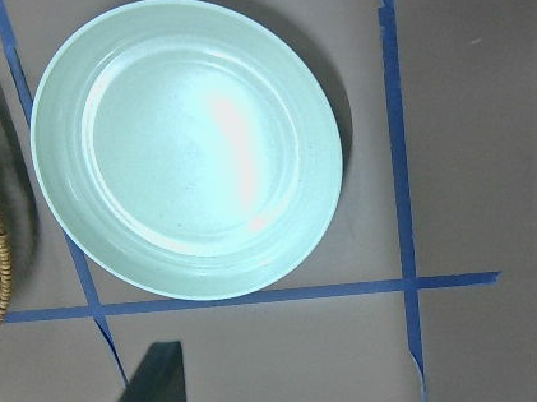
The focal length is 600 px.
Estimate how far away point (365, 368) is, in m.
0.46
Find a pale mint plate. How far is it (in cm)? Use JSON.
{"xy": [188, 158], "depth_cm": 39.2}
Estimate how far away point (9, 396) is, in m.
0.50
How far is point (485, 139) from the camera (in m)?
0.38
